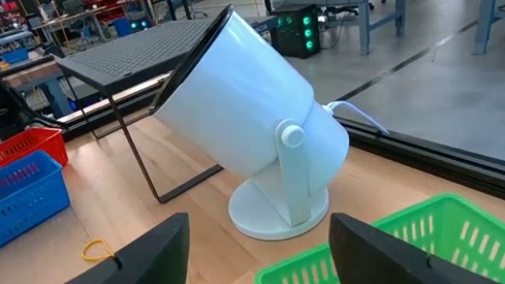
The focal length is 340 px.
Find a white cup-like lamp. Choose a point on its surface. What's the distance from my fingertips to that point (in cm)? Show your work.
Where the fingertips would meet: pixel (265, 228), depth: about 10.9 cm
White cup-like lamp: pixel (234, 100), depth: about 23.5 cm
Ahead = object depth - fingertip depth = 23.5 - 10.9 = 12.6 cm
Right of the fingertips: about -0.9 cm
Down from the fingertips: about -6.8 cm
Distance = sqrt(ahead^2 + right^2 + down^2) = sqrt(12.6^2 + (-0.9)^2 + (-6.8)^2) = 14.3 cm
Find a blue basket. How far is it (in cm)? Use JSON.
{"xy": [23, 192], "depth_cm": 40.4}
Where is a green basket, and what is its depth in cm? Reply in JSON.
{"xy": [454, 230], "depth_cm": 23.1}
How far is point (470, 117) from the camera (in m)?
1.782
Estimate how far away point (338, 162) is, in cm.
27.9
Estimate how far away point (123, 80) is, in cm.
33.5
